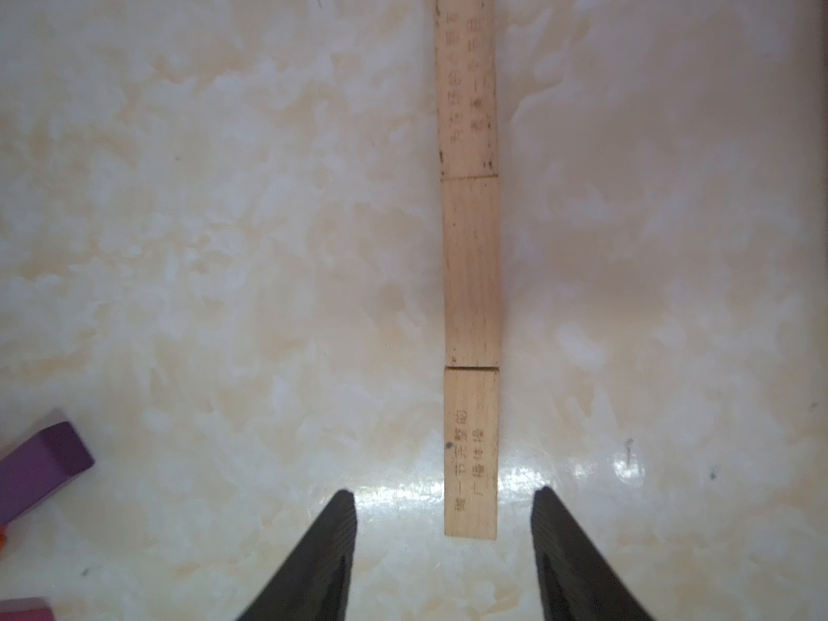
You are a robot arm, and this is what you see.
<question>What is the separation between the fingertips and the wooden block at pixel (470, 384)? In centimeters, please. Format: JSON</question>
<answer>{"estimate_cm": 6.4}</answer>
